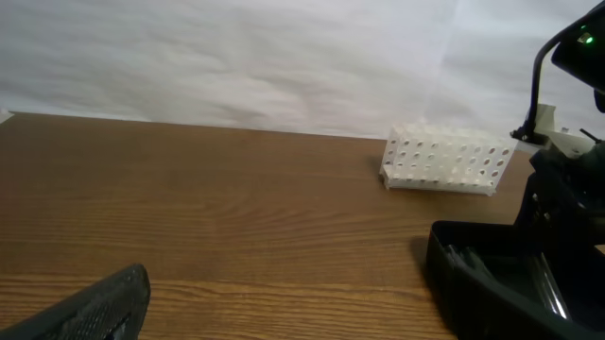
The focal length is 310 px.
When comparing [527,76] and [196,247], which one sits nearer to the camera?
[196,247]

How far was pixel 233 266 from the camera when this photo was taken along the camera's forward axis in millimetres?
319

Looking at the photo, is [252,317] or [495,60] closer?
[252,317]

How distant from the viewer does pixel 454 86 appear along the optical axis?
59.4 cm

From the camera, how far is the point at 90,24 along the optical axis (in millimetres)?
527

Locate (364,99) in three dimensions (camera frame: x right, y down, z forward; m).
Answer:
(0.133, -0.141, 0.604)

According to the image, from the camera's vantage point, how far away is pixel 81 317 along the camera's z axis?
0.069 meters

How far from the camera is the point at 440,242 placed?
13.59 inches

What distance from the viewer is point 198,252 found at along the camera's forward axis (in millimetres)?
332

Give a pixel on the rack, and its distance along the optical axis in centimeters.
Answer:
(444,161), 46.4 centimeters

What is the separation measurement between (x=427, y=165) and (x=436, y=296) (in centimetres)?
21.6

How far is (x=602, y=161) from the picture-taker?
0.829 ft

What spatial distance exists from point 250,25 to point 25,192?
413mm

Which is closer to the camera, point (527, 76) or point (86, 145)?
point (86, 145)

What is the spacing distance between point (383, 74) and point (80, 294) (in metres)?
0.589

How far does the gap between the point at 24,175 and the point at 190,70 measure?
0.995ft

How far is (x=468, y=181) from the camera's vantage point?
483mm

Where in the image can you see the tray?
(474, 274)

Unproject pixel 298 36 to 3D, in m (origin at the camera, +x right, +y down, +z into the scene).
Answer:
(0.002, -0.239, 0.541)
